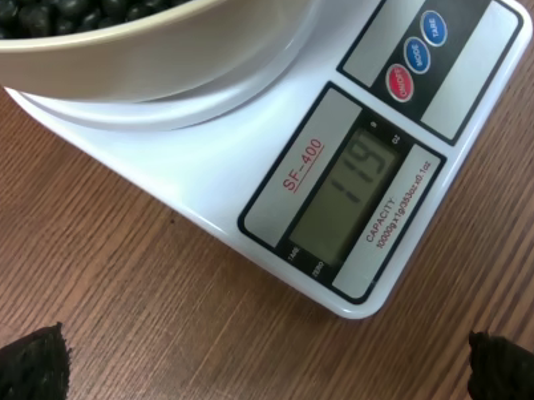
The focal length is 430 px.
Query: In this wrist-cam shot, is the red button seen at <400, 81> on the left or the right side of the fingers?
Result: right
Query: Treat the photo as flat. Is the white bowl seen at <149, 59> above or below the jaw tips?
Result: above
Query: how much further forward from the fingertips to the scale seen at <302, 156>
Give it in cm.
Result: 8.4
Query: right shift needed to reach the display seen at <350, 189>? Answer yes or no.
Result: yes
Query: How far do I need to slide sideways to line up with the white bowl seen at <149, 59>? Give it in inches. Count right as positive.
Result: -1.1
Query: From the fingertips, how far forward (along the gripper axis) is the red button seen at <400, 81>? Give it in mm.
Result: 105
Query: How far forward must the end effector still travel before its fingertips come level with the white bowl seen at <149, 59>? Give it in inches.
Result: 1.2
